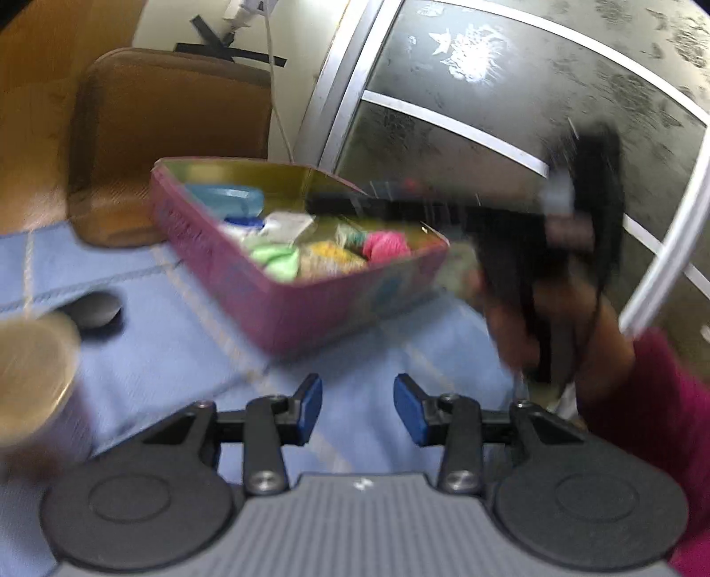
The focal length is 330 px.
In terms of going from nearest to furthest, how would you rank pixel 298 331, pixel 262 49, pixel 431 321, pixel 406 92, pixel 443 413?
pixel 443 413 → pixel 298 331 → pixel 431 321 → pixel 262 49 → pixel 406 92

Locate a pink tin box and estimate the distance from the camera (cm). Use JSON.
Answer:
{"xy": [284, 302], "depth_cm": 21.2}

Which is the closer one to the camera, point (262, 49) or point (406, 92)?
point (262, 49)

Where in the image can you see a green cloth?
(275, 262)

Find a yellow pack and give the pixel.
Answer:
(329, 253)

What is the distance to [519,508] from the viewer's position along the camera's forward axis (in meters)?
0.047

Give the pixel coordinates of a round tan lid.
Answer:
[31,360]

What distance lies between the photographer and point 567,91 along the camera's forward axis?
395 millimetres

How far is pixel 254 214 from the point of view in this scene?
354 millimetres

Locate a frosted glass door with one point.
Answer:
(510,111)

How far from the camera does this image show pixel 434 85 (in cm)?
50.1

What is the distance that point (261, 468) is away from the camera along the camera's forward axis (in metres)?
0.063

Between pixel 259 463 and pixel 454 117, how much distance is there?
601 mm

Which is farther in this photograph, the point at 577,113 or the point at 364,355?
the point at 577,113

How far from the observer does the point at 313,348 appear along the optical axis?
267mm

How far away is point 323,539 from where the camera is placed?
43 mm

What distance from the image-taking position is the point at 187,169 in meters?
0.361

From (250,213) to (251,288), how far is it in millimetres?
163

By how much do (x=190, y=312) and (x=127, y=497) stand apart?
0.749ft

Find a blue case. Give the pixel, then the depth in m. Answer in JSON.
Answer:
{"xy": [226, 198], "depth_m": 0.340}

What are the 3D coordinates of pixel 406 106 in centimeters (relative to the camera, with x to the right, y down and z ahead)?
(7.4, -37.0, 53.9)

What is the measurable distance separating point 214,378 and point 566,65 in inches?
26.24

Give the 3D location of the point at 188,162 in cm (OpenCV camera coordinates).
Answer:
(-23.4, -18.6, 35.9)
